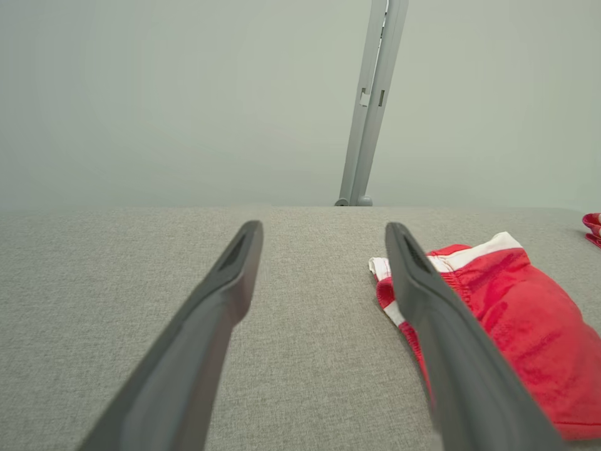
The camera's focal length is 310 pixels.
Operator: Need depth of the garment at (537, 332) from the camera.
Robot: 207 mm
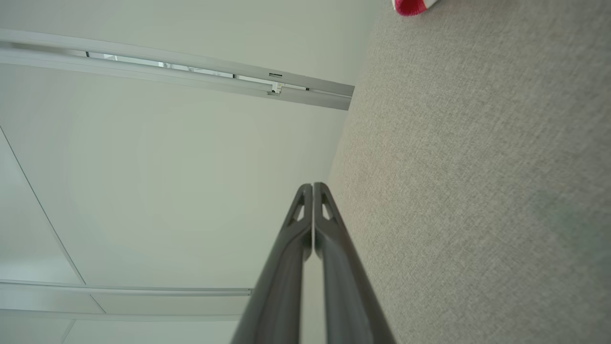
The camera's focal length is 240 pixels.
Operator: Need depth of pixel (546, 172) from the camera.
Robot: 112 mm
